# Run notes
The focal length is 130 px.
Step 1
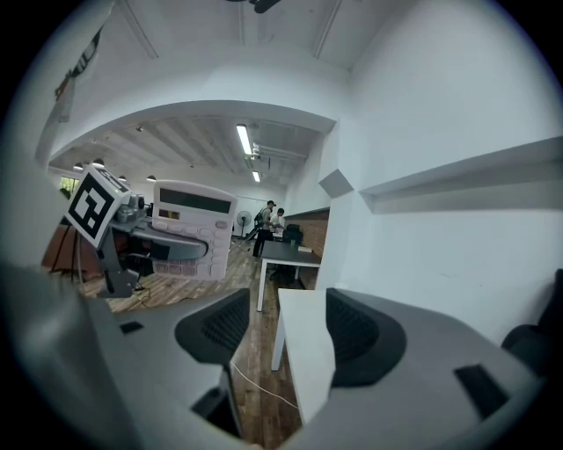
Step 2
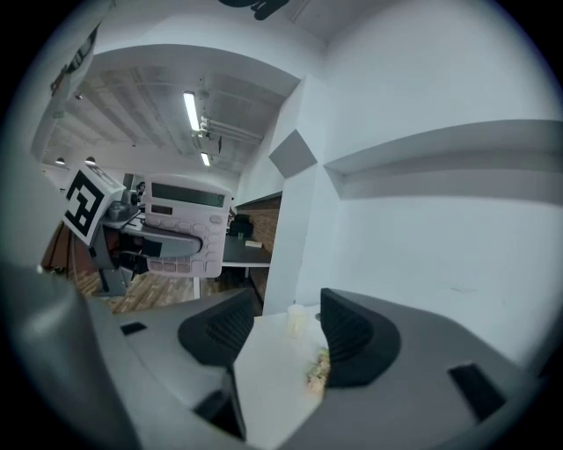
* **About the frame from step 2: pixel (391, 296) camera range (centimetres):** 38.7
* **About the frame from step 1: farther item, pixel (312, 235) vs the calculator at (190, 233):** pixel (312, 235)
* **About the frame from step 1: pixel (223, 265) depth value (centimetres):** 18.9
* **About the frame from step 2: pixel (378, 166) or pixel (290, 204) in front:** pixel (378, 166)
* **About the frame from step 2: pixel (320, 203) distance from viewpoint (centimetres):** 66.1
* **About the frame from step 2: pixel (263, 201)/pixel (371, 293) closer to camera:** pixel (371, 293)
